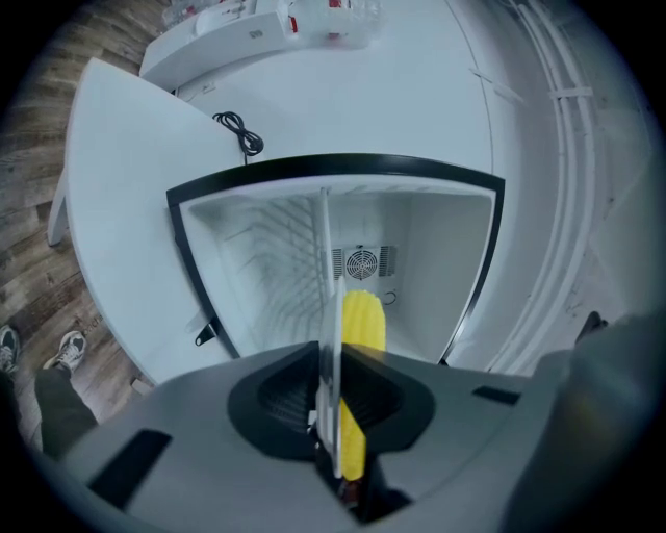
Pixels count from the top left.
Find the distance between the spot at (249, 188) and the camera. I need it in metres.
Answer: Approximately 0.141m.
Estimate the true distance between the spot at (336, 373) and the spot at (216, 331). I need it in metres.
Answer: It's about 0.244m.
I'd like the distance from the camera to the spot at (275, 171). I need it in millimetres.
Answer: 137mm, roughly.
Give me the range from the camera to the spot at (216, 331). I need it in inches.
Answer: It's roughly 8.8in from the lens.
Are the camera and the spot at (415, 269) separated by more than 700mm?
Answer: No
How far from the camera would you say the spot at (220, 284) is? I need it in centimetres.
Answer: Close to 21.0cm.
